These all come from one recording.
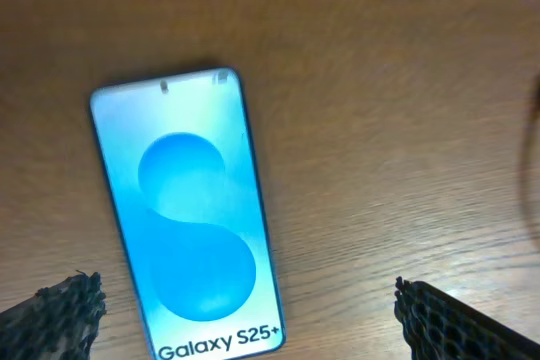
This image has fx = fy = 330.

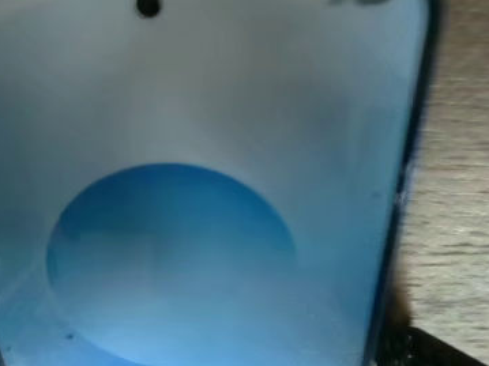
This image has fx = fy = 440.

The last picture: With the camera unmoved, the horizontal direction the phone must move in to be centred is right.
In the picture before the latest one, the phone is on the left.
